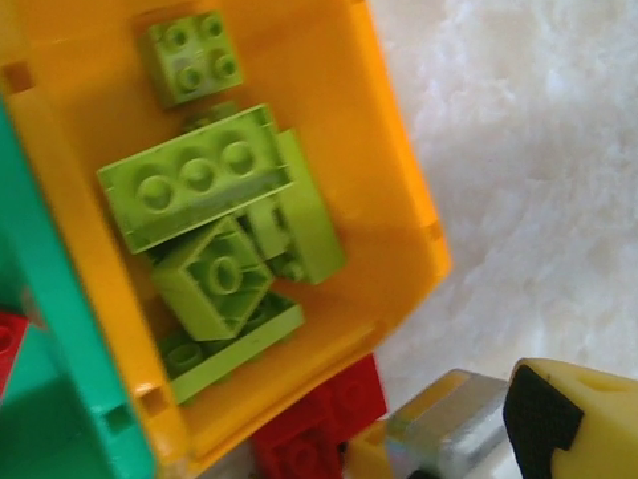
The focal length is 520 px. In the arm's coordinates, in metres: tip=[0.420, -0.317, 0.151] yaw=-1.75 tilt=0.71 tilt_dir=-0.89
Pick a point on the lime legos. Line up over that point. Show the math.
Lime legos: at (206, 187)
Where the gripper would land: (155, 333)
Offset right in the image ≈ 0.031 m
Offset up in the image ≈ 0.041 m
Image right, in the arm's axes = (cos(yaw), sin(yaw)) = (cos(-1.75), sin(-1.75)) = (-0.178, -0.984)
Image up, in the arm's axes = (-sin(yaw), cos(yaw)) = (0.984, -0.178)
Move = offset right · image right + offset up · image up = 0.031 · (-0.178, -0.984) + 0.041 · (0.984, -0.178) = (0.035, -0.038) m
New position = tip + move = (0.420, -0.317) + (0.035, -0.038) = (0.455, -0.355) m
Length of the move = √(0.035² + (-0.038)²) = 0.052 m
Lined up to begin with (within 0.02 m)? 0.052 ≥ 0.02, so no
